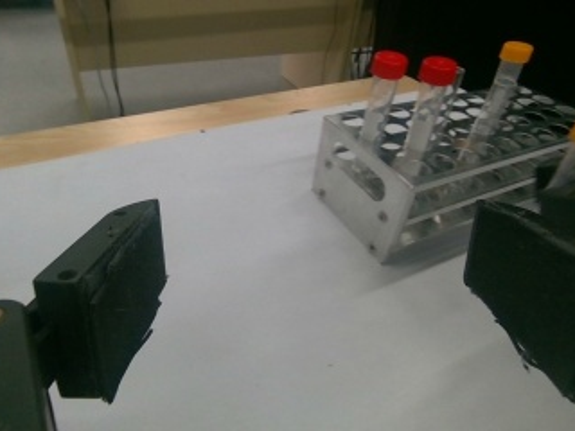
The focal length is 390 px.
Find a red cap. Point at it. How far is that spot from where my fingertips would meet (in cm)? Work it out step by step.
Where the fingertips would meet: pixel (309, 222), depth ≈ 11.2 cm
Red cap: pixel (437, 74), depth ≈ 23.8 cm
Ahead = object depth − fingertip depth = 23.8 − 11.2 = 12.6 cm
Right of the fingertips ≈ 9.0 cm
Down from the fingertips ≈ -8.8 cm
Distance = √(ahead² + right² + down²) = √(12.6² + 9.0² + (-8.8)²) = 17.8 cm
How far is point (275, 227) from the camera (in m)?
0.314
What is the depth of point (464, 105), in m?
0.348
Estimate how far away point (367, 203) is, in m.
0.287
